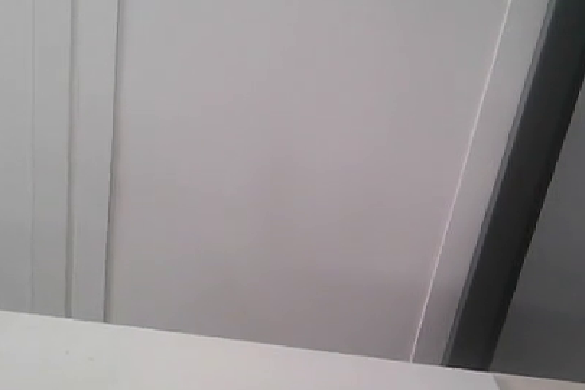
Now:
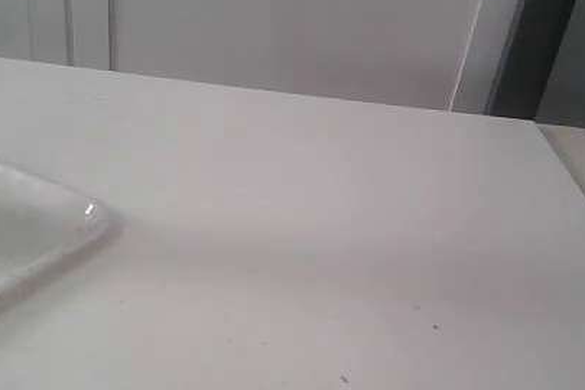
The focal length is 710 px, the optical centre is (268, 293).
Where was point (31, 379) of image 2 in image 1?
out of view
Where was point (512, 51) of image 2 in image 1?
[473, 271]
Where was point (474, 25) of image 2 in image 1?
[438, 246]
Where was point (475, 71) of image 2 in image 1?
[442, 285]
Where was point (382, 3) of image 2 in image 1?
[354, 226]
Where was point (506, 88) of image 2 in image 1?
[470, 303]
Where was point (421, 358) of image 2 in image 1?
out of view
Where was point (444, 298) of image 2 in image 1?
out of view
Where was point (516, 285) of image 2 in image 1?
out of view
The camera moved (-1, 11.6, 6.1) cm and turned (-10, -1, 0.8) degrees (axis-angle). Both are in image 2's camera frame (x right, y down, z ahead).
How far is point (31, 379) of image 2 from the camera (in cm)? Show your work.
In image 1: out of view, so can't triangulate
Depth ≈ 34.6 cm
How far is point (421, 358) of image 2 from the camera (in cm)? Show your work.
In image 1: out of view, so can't triangulate
Depth ≈ 39.3 cm
